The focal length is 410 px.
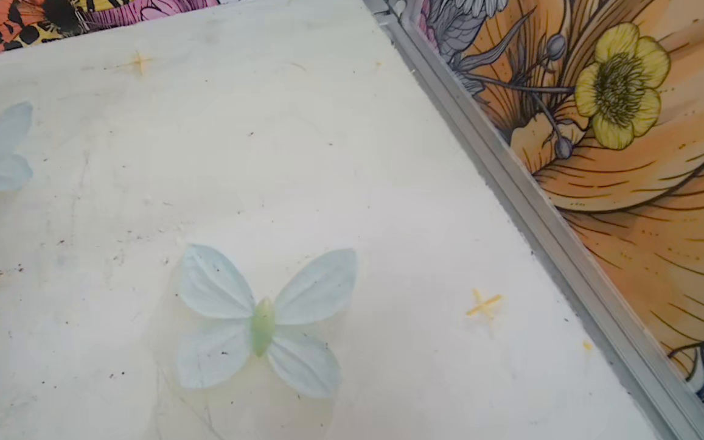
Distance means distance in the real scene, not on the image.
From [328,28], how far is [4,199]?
27.7 centimetres

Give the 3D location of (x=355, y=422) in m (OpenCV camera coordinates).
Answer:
(0.001, 0.093, 0.192)

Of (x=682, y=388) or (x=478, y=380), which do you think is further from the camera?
(x=682, y=388)

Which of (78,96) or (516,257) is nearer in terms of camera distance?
(516,257)

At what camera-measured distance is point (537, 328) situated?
236mm

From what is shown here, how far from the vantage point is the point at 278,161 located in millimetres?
284

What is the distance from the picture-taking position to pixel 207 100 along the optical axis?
310 millimetres

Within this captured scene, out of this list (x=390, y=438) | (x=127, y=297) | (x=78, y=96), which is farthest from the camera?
(x=78, y=96)

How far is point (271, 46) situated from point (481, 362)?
0.909 ft

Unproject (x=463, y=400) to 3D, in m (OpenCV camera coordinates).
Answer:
(0.055, 0.086, 0.206)

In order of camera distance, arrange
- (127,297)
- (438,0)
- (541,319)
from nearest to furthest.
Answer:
(127,297) → (541,319) → (438,0)

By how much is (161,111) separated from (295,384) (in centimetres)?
21.6

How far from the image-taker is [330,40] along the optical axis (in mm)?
365

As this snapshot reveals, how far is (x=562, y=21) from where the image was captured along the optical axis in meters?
0.323

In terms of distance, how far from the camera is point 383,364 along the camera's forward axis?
0.211m

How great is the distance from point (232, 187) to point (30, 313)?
13.8 centimetres

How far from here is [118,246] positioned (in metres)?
0.230

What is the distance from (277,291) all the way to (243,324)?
2.7 cm

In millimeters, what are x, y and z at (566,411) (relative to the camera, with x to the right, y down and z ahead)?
(104, 90, 211)

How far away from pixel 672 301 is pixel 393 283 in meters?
0.175

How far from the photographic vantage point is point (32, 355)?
18.5 centimetres

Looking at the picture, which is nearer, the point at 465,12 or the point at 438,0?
the point at 465,12

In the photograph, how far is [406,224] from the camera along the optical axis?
26.6 centimetres
